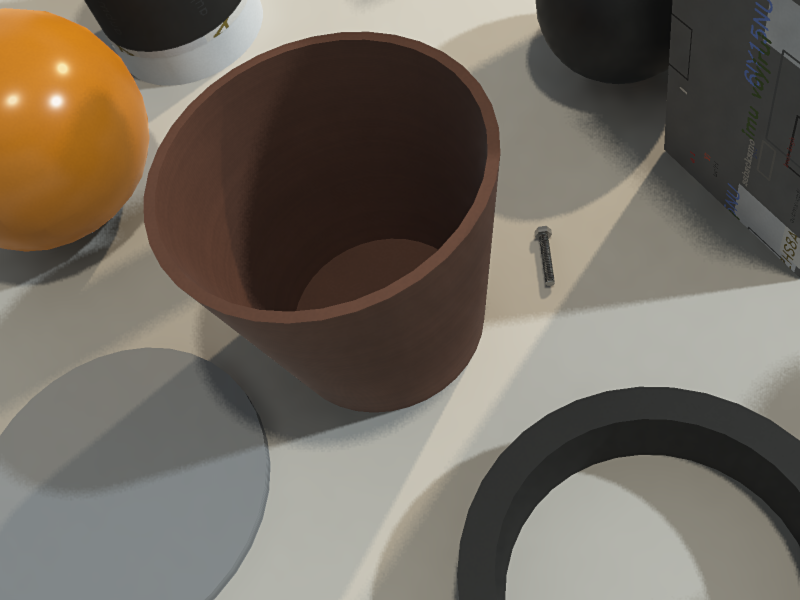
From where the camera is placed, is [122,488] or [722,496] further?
[122,488]

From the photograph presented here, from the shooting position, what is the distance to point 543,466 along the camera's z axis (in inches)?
9.28

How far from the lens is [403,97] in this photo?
0.256 m

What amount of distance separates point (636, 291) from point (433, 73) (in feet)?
0.303

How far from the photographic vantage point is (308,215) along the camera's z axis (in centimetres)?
28.8

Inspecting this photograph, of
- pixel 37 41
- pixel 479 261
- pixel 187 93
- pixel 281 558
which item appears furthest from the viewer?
pixel 187 93

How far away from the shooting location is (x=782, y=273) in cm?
27.2

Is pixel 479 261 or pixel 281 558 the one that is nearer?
pixel 479 261

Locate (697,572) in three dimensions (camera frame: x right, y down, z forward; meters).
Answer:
(0.075, 0.069, 0.234)

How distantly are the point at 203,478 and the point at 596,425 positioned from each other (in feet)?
0.378

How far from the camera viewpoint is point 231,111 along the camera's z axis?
0.253 m

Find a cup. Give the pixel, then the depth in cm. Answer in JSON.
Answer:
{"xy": [337, 212], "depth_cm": 29.2}

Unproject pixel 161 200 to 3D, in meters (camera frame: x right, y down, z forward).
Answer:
(-0.060, -0.025, 0.235)

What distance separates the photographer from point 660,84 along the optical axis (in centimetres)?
31.9

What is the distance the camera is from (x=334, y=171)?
0.922 feet

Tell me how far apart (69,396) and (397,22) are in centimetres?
18.6

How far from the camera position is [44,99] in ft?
0.921

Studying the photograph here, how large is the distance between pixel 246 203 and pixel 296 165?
19 millimetres
